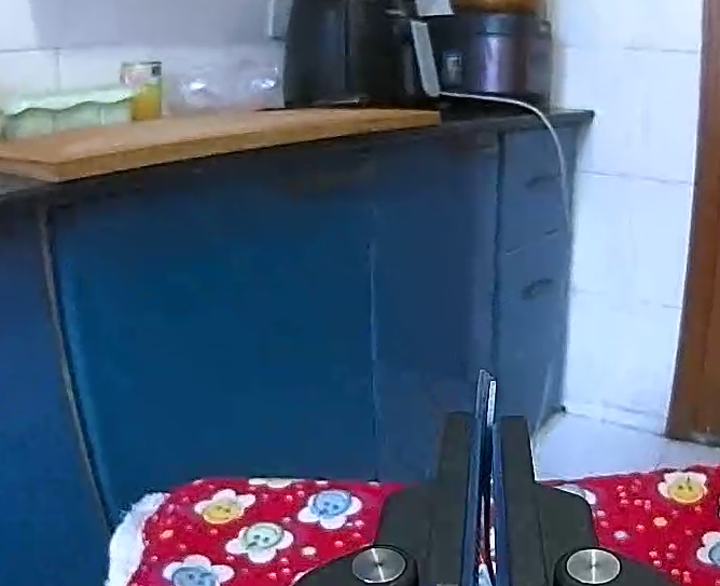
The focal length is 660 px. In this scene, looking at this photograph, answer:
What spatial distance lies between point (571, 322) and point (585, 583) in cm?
162.3

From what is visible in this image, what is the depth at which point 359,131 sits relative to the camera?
0.827m

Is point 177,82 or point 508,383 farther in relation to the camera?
point 508,383

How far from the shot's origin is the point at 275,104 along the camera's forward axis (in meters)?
1.064

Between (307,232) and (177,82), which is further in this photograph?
(177,82)

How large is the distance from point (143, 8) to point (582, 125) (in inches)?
39.39

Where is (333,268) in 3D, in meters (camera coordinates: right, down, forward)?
(-0.035, -0.032, 0.879)

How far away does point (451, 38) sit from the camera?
1331 mm

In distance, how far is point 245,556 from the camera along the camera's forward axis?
1.272ft

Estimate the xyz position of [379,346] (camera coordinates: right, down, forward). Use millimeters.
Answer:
(29, 80, 991)

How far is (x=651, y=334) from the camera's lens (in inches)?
58.68

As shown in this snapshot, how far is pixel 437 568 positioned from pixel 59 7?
1.145 m

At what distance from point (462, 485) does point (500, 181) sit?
1.155m

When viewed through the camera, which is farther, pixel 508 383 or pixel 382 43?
pixel 508 383

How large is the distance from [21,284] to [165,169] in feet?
0.611

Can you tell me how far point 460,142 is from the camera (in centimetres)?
106.0

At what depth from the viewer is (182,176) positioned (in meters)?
0.660

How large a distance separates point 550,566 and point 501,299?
124.0cm

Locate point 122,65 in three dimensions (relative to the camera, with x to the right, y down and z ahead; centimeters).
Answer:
(-43.5, -38.9, 108.3)

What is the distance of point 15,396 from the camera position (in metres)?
0.552

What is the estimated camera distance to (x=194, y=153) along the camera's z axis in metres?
0.637

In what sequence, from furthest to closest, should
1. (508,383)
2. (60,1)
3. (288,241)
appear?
(508,383), (60,1), (288,241)

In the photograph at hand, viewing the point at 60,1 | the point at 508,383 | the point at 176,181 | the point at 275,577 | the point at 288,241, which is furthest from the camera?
the point at 508,383
